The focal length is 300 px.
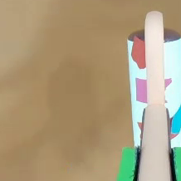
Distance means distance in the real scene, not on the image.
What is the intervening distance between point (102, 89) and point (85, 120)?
0.05m

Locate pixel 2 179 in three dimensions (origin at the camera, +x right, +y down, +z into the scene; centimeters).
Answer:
(-13.6, 13.2, 43.1)

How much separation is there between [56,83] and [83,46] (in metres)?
0.06

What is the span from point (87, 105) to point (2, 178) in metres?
0.17

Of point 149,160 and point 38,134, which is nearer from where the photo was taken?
point 149,160

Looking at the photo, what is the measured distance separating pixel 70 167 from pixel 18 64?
0.522ft

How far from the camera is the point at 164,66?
172 mm

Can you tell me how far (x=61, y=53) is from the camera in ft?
1.24

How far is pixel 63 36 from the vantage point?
14.62 inches

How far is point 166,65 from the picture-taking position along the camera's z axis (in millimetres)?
173

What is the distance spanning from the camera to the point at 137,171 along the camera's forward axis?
0.427 feet

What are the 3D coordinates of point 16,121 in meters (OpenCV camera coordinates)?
(-0.103, 0.042, 0.404)

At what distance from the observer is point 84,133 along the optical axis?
0.41 meters

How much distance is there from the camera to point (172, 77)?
0.18 metres

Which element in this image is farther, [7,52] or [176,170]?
[7,52]

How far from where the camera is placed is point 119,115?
0.40 meters
